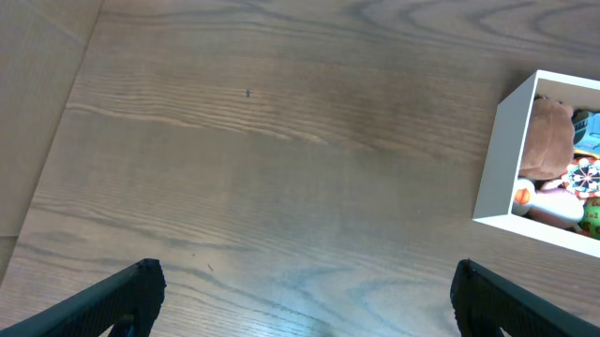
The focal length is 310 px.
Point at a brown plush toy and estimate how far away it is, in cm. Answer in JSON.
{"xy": [547, 158], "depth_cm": 37.1}
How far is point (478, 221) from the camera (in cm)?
42.8
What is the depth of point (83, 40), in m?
0.598
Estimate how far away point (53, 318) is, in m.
0.059
